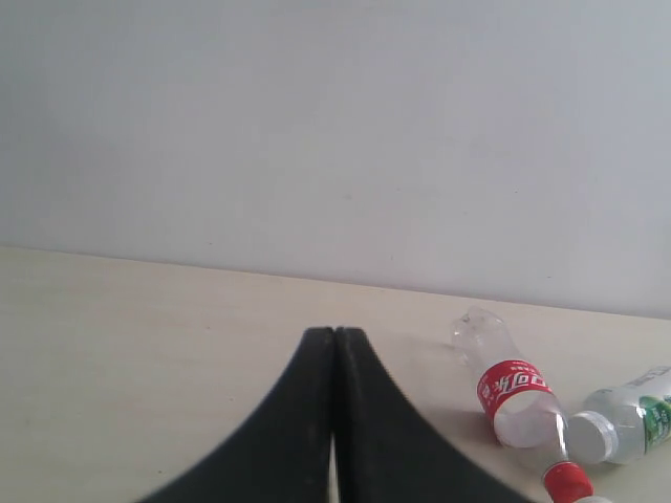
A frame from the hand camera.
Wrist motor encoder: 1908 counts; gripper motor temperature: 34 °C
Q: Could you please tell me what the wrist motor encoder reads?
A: The wrist motor encoder reads 1908 counts.
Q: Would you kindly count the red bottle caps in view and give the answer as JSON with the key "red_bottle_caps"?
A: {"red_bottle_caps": 1}
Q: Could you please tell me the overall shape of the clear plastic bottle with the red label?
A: It is roughly cylindrical, narrowing towards the neck.
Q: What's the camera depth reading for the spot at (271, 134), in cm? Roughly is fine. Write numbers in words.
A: Sixty-four centimetres.
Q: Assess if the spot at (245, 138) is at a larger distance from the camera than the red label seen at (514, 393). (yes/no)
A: Yes.
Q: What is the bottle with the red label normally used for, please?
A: Holding a drink
